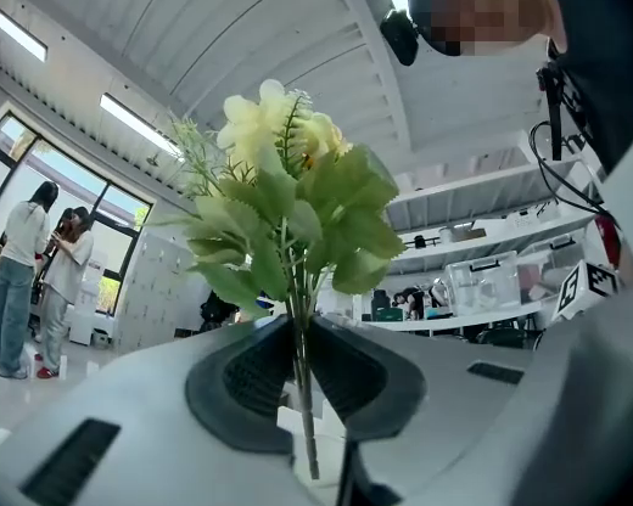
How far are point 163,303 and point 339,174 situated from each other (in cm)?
324.7

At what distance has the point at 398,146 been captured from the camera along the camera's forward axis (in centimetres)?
182.3

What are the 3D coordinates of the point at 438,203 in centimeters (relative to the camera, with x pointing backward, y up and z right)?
(-127.0, 35.4, 95.5)

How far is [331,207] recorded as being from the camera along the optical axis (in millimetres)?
93

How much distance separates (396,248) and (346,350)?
58mm

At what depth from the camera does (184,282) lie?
259.0 centimetres

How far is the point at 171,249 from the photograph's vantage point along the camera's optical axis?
95.21 inches

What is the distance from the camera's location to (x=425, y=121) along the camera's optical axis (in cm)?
146.5

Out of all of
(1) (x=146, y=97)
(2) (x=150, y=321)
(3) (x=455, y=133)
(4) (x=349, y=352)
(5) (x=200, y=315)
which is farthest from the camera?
(5) (x=200, y=315)

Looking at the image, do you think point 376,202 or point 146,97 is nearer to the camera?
point 376,202

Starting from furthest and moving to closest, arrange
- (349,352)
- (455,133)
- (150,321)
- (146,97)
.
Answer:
(150,321)
(455,133)
(146,97)
(349,352)

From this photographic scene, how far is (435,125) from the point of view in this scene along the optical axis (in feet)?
4.913

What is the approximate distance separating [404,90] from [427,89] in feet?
0.747

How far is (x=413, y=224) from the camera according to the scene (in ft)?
5.220

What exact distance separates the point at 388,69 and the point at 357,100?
427 millimetres

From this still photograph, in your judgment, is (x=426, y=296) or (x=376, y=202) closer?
(x=376, y=202)

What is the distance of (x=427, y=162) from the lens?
6.360 feet

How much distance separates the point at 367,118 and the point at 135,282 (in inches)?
141.37

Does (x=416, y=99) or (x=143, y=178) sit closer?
(x=416, y=99)

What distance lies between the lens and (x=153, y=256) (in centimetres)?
217.0

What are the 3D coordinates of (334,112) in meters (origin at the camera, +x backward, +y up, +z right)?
(-1.520, 1.391, 0.207)

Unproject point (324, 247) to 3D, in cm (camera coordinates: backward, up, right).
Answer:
(-9.8, 0.3, 0.4)

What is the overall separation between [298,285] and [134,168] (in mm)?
3837
